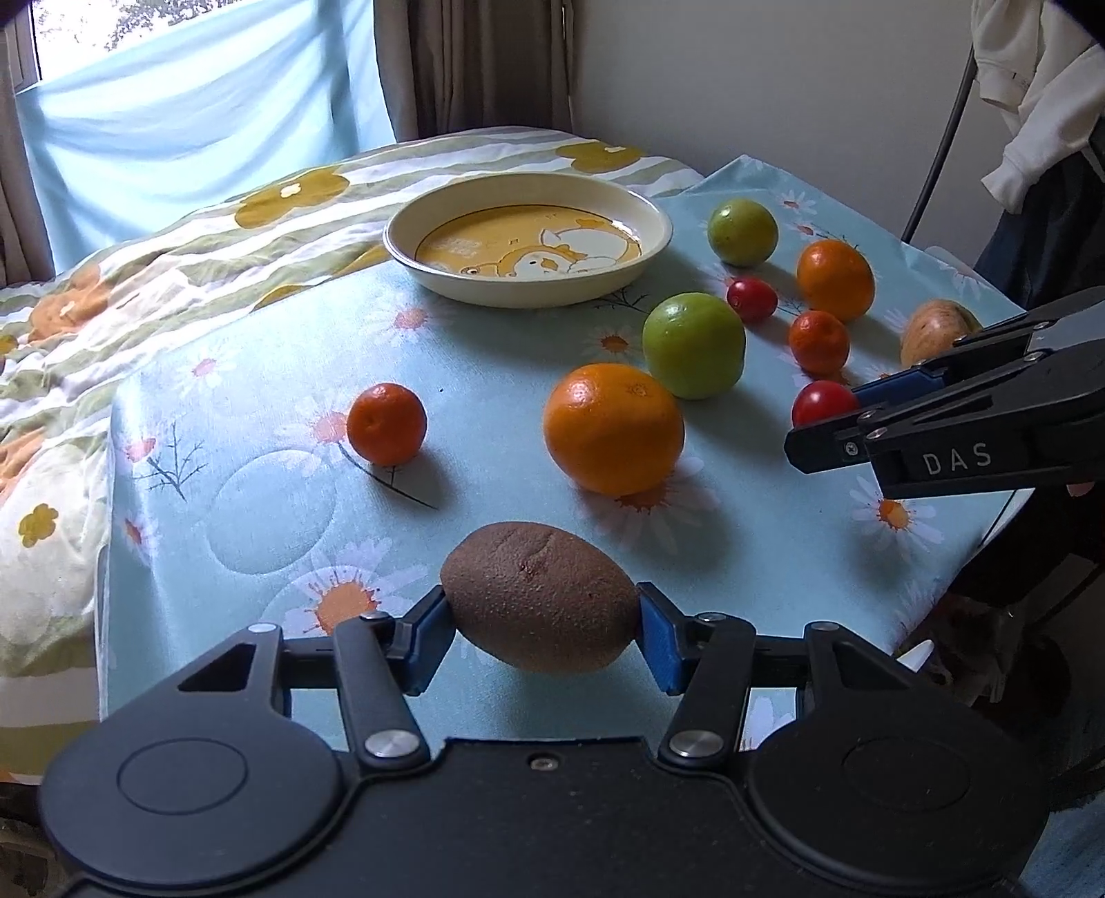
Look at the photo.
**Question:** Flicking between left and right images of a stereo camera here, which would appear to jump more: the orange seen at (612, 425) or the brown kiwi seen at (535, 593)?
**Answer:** the brown kiwi

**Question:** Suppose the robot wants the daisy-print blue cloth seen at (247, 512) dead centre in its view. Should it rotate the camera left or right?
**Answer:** left

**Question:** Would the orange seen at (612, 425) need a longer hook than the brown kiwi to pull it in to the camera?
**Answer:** yes

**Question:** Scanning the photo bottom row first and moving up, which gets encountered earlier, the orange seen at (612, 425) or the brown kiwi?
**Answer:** the brown kiwi

